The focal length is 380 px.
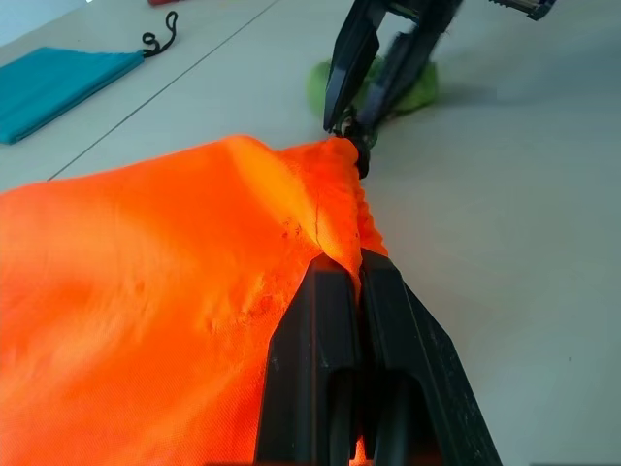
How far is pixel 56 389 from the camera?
12.5cm

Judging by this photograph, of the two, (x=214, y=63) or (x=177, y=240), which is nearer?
(x=177, y=240)

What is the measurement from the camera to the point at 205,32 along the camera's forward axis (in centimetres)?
39.6

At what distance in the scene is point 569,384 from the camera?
10.8 cm

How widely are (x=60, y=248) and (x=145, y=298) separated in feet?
0.174

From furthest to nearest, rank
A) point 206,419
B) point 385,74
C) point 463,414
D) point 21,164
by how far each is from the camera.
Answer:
point 21,164, point 385,74, point 206,419, point 463,414

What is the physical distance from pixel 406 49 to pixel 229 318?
142 mm

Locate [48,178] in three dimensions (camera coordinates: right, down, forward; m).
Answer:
(-0.177, -0.038, 0.258)

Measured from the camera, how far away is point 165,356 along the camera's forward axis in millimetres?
119

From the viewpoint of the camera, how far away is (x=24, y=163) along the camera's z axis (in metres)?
0.280

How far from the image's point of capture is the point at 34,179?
261mm

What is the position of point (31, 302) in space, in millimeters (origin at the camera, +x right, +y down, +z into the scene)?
(-111, 27, 152)

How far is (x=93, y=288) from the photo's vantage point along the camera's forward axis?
0.483 ft

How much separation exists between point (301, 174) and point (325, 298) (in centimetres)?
5.3

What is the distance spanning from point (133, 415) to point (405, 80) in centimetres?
17.3

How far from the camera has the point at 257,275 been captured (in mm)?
122

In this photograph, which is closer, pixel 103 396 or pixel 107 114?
pixel 103 396

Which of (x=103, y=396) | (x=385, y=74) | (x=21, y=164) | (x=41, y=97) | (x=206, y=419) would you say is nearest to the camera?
(x=206, y=419)

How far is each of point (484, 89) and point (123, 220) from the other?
20.0cm

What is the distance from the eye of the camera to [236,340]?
112 mm

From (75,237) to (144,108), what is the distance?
17.8cm

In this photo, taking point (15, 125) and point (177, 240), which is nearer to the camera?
point (177, 240)

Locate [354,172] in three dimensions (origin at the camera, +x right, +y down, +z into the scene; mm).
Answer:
(15, -21, 132)
